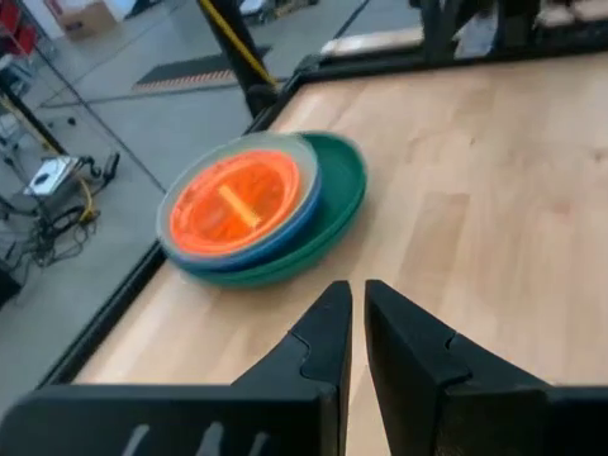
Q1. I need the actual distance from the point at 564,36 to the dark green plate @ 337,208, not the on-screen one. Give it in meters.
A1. 0.435m

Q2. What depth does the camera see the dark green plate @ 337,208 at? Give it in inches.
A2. 17.8in

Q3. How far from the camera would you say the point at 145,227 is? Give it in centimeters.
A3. 244.2cm

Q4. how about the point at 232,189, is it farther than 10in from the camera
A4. yes

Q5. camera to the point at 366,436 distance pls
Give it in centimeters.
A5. 29.7cm

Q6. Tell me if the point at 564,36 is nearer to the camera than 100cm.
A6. yes

